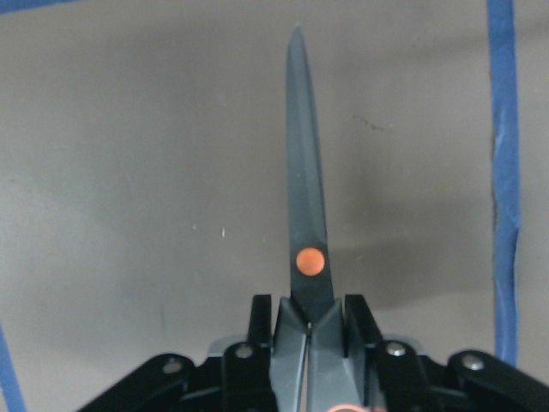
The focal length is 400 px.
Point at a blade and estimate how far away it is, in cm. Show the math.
Position in the image: (311, 291)
Endpoints: (289, 44), (314, 320)
Span in the image = √((314 - 289)² + (320 - 44)²) = 277 px
Real span ≈ 10.9 cm
Distance from the camera = focal length · real span / span in the image = 400 · 10.9 / 277 = 15.7 cm
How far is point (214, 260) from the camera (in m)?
0.187
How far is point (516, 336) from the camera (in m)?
0.186
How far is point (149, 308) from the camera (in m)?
0.195
